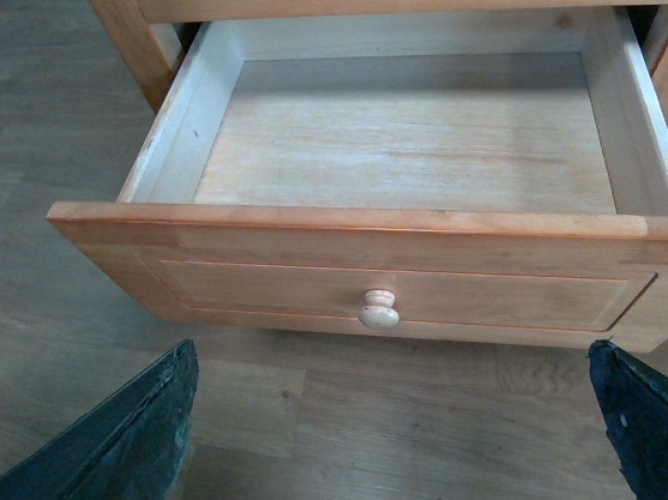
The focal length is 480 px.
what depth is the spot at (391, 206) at About 0.377 m from the camera.
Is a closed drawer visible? No.
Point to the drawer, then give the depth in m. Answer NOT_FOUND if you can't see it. (263, 293), 0.316 m
